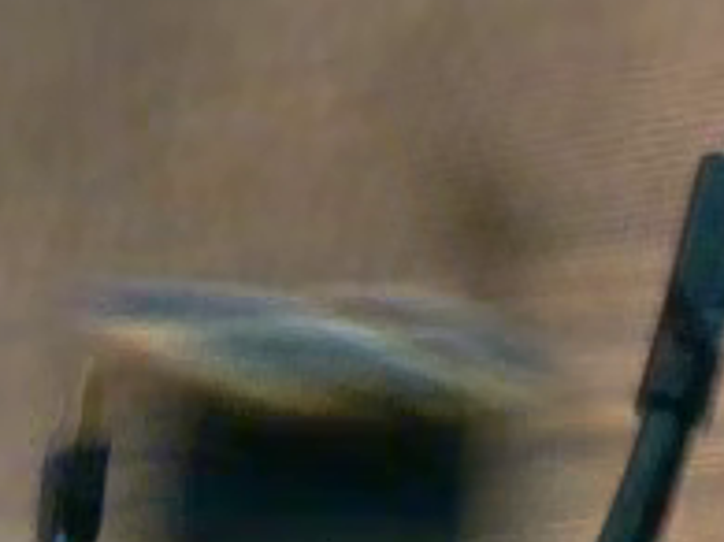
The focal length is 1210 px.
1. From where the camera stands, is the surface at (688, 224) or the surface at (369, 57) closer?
surface at (688, 224)
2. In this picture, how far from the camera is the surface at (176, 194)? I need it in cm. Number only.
29.2
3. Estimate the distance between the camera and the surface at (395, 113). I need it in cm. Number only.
26.5
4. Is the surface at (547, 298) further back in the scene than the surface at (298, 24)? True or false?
False.
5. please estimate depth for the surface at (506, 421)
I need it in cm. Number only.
24.5
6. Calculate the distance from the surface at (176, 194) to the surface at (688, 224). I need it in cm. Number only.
12.3
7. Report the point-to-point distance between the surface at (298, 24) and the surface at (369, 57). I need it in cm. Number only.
2.1
